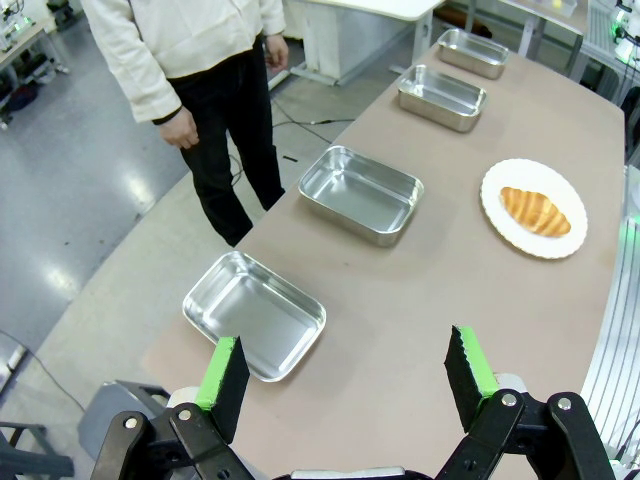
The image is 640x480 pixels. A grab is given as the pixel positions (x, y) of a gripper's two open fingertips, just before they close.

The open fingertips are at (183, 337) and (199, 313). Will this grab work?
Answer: No

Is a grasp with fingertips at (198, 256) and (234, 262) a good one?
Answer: No

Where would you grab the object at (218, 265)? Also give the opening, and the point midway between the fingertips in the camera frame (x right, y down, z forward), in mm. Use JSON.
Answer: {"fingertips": [[268, 294], [286, 275]], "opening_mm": 39, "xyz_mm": [-61, 58, 523]}

